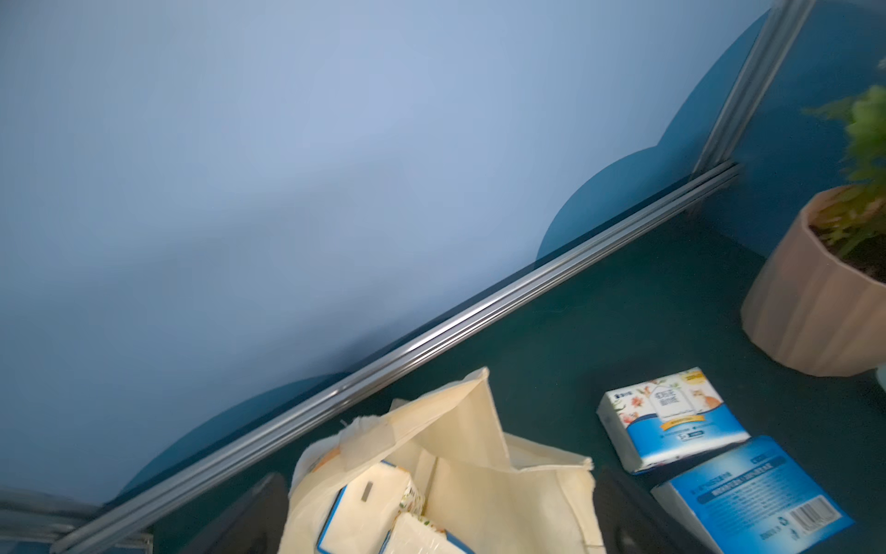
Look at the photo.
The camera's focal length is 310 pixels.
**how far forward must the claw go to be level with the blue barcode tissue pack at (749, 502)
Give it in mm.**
135

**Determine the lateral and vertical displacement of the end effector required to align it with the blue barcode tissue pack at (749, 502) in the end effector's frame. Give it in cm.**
33.0 right; 24.5 down

